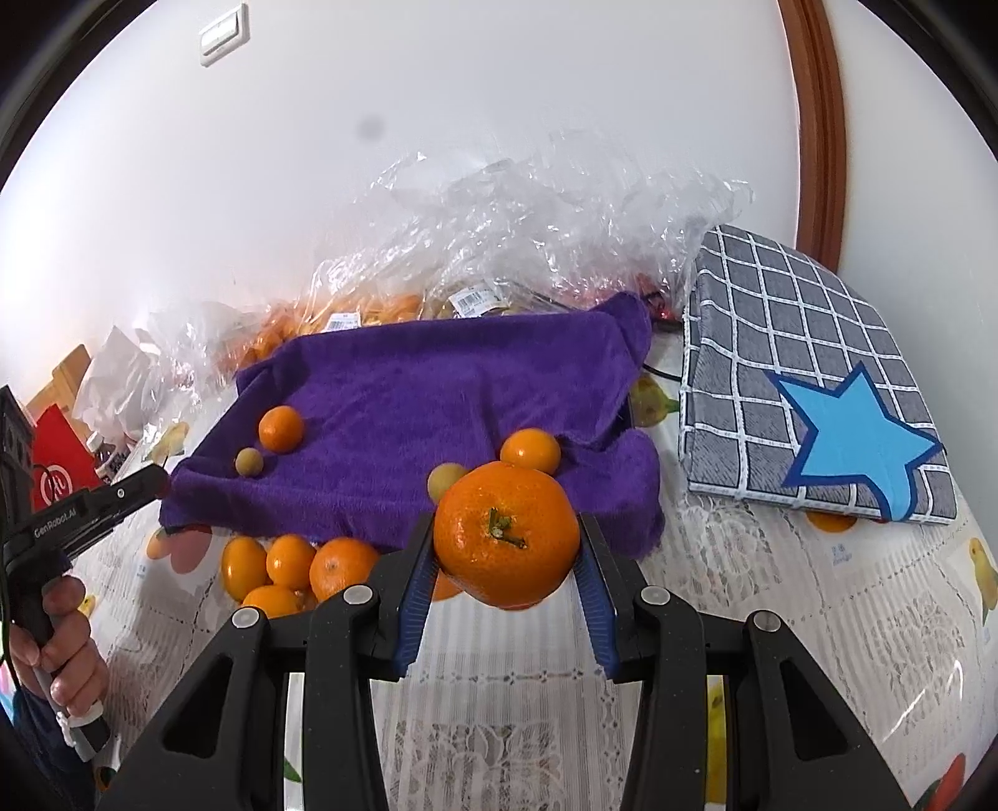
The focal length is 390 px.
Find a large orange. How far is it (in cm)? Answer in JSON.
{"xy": [504, 522], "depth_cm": 9.6}
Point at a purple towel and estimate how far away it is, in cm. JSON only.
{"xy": [397, 401], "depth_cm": 30.7}
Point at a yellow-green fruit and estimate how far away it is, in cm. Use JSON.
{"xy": [247, 460], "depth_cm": 24.8}
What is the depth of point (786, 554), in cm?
16.0
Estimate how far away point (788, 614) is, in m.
0.136
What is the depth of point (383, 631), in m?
0.069
